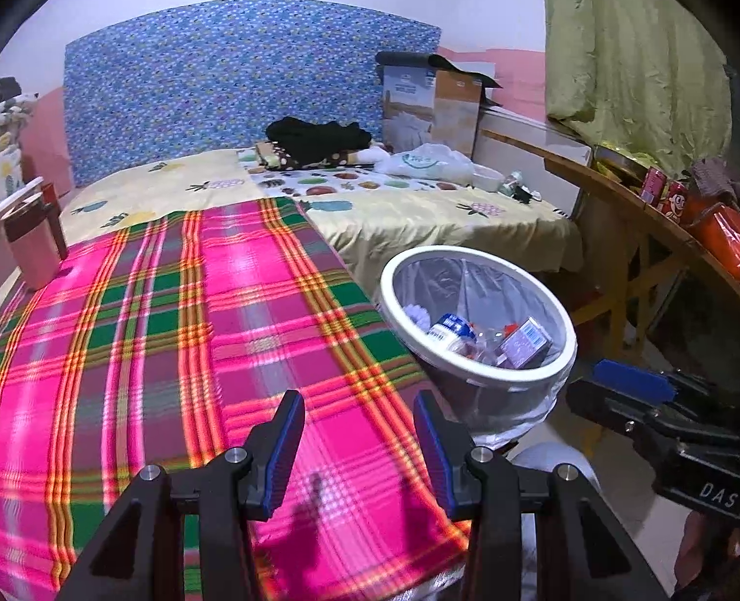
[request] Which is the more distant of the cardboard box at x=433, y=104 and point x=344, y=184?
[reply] The cardboard box at x=433, y=104
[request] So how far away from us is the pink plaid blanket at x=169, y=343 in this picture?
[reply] 221 mm
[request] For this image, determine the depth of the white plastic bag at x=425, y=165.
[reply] 1022 mm
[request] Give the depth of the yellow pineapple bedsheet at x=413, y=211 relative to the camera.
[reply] 751 mm
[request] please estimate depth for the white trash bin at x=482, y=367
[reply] 236 mm
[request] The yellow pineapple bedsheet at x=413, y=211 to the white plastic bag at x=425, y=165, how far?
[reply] 395 mm
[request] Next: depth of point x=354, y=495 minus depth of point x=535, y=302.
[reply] -220 mm
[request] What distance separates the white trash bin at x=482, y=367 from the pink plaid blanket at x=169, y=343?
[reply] 273 mm
